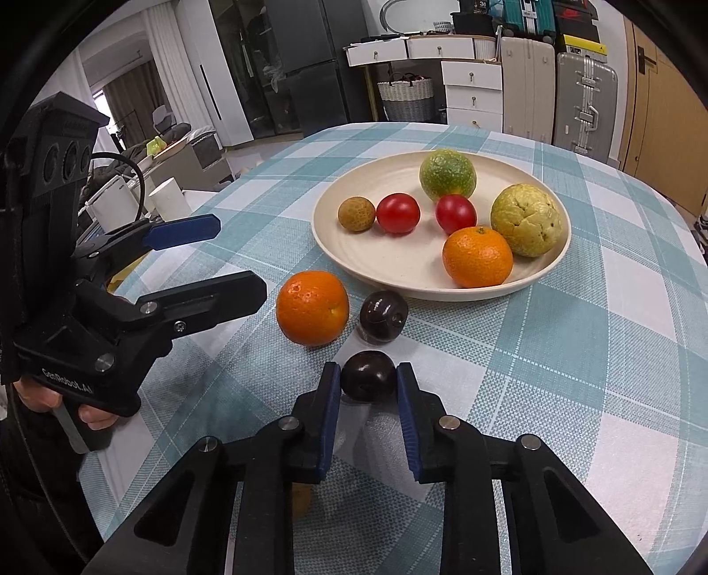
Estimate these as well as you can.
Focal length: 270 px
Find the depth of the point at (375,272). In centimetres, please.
That's 17.5 cm.
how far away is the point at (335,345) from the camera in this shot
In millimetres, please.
Close to 151 mm.
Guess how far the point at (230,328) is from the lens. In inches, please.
The point at (230,328) sits about 6.9 in away.
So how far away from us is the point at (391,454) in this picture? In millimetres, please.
109 mm or so.
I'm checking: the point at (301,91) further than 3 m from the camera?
no
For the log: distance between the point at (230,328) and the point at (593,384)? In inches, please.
Looks like 9.1 in.
